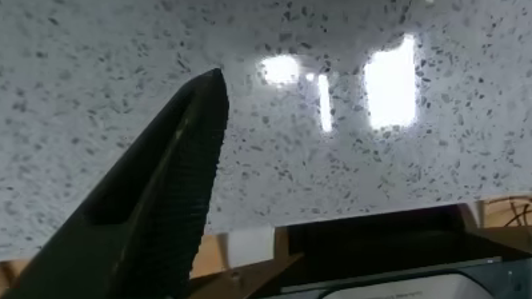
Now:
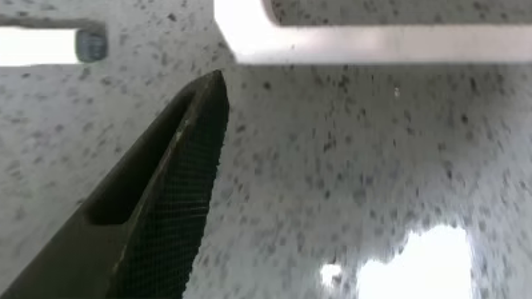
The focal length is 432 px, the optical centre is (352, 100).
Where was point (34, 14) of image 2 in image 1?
out of view
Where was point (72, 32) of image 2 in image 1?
out of view
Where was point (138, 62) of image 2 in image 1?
out of view
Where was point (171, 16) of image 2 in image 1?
out of view
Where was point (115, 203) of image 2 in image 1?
on the gripper
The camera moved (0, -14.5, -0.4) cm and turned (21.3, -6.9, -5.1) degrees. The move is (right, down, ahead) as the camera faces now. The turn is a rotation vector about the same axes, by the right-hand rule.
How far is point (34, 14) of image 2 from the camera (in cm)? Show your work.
In image 1: out of view, so can't triangulate
Depth ≈ 17.7 cm
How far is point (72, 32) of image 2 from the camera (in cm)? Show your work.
In image 1: out of view, so can't triangulate
Depth ≈ 16.3 cm
